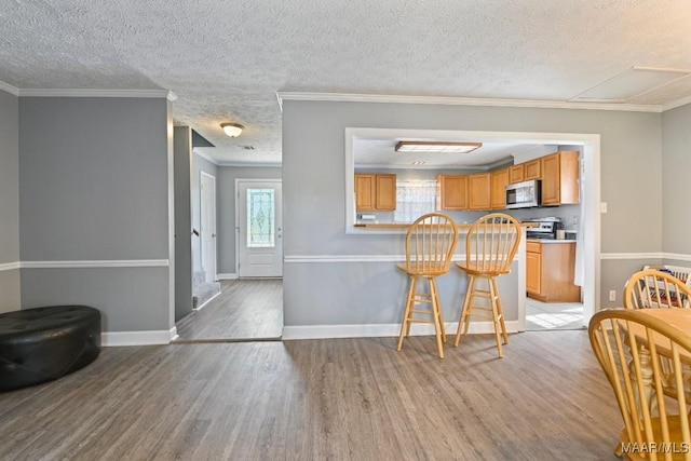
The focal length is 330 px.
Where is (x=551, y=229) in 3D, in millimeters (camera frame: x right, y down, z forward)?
(3068, -16, 4898)

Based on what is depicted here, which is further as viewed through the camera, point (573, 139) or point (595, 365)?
point (573, 139)

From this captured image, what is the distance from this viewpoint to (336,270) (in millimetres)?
3217

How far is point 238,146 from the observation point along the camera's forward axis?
5.16 meters

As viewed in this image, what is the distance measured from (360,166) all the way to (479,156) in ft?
7.50

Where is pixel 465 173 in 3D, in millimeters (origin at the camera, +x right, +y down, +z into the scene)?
(2539, -1207, 6926)

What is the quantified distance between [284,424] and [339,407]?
0.35 meters

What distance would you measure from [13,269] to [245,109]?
2.58m

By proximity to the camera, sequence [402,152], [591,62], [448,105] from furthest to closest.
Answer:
1. [402,152]
2. [448,105]
3. [591,62]

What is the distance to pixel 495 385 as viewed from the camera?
2.28 metres

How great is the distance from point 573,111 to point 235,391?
404 cm

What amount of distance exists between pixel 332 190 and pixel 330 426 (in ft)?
6.63

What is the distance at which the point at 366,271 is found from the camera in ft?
10.6

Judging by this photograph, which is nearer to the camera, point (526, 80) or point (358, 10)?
point (358, 10)

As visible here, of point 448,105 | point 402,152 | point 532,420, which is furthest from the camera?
point 402,152

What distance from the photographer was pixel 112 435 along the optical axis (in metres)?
1.78

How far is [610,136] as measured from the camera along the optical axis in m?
3.42

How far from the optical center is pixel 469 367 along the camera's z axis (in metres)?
2.55

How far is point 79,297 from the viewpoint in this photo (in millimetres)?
3039

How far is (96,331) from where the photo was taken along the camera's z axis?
9.00 feet

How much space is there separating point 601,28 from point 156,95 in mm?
3526

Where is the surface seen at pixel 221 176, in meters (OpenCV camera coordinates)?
(-2.49, -1.09, 6.61)
